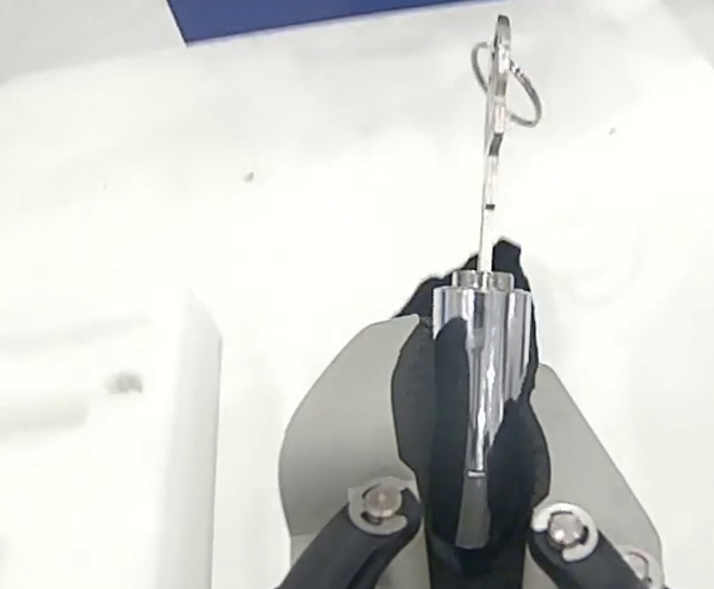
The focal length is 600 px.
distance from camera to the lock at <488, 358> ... 0.109 metres
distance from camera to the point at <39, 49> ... 1.992 metres
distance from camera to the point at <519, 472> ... 0.100 metres
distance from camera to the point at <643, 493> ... 0.246 metres
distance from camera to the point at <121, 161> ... 0.487 metres
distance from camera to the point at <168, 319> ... 0.321 metres
